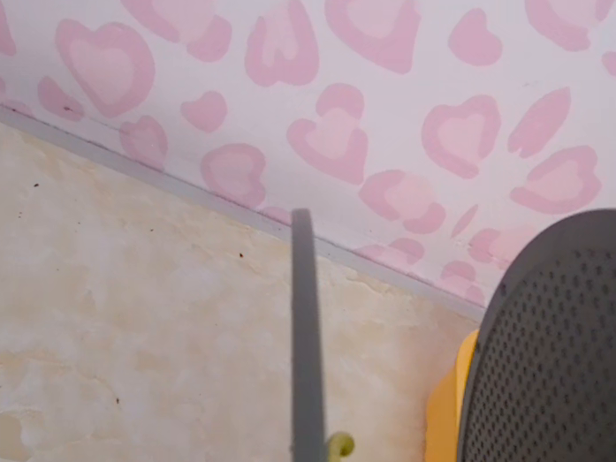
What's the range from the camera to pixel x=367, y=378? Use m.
~0.439 meters
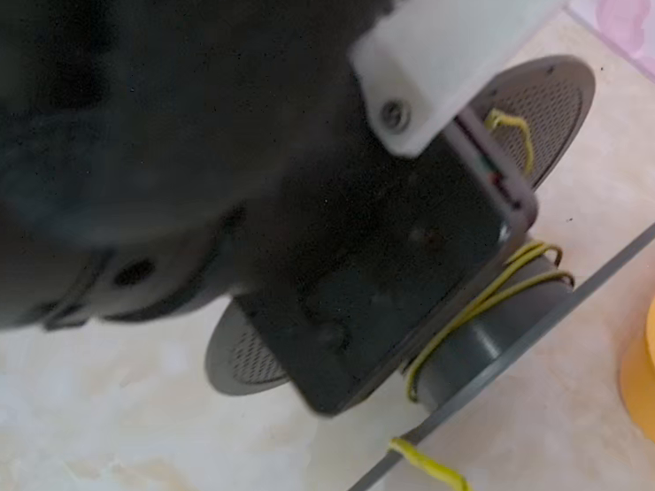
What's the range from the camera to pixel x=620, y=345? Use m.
~0.360 meters
